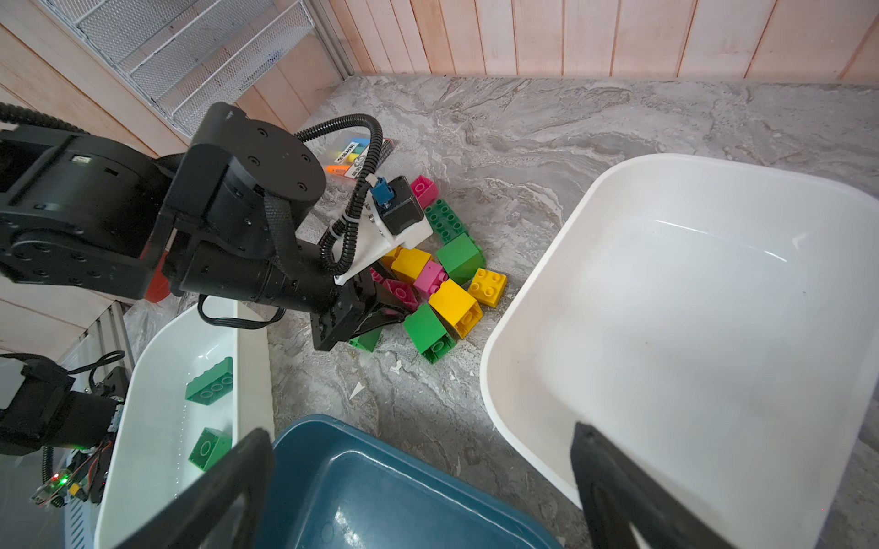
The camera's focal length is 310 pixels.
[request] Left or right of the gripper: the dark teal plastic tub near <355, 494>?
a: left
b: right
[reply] a
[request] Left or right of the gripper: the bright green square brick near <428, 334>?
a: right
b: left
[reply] a
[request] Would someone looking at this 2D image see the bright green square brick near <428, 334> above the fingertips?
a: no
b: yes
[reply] b
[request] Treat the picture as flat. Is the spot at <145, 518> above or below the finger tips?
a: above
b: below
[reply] b
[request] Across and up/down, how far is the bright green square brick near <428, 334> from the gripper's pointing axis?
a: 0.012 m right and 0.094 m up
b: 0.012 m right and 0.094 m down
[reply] b
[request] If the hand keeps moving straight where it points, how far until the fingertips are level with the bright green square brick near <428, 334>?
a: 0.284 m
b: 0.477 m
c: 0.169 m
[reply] c
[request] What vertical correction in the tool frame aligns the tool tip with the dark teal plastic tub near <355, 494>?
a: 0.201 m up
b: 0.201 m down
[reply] b
